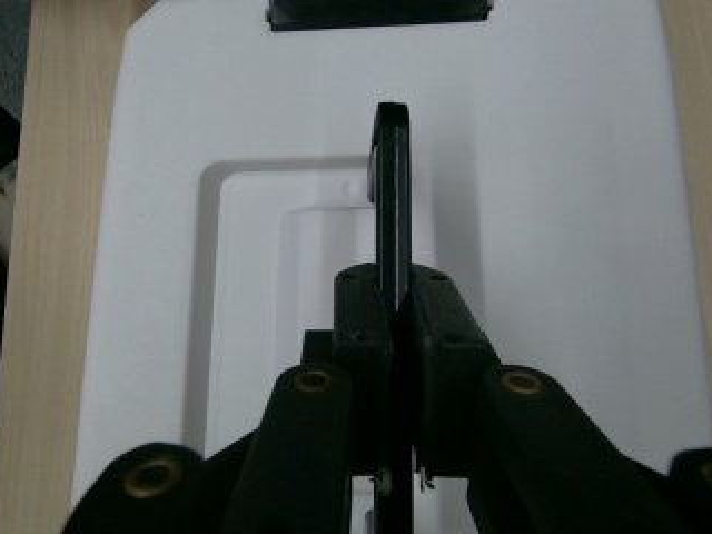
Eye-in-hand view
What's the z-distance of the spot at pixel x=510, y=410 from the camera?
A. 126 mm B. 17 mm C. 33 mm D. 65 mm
D
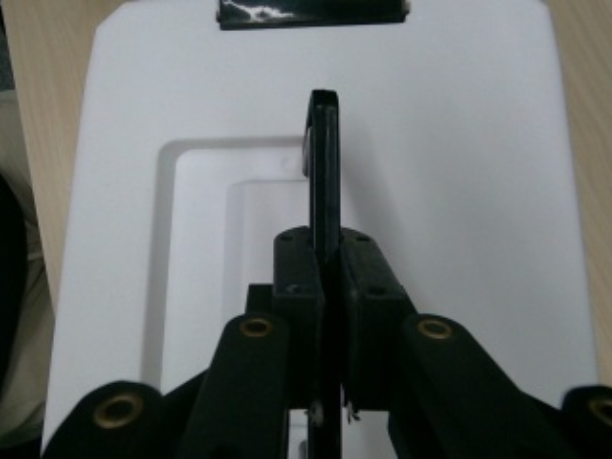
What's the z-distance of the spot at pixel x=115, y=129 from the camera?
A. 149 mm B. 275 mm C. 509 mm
A
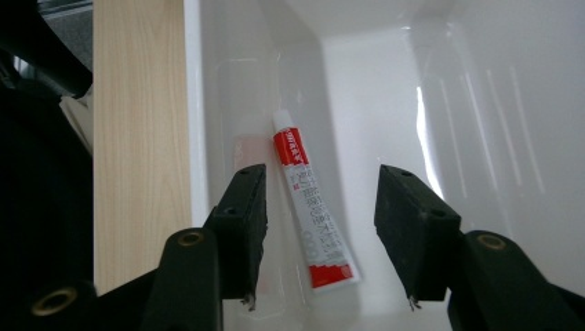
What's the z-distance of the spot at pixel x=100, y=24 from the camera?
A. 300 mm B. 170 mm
A
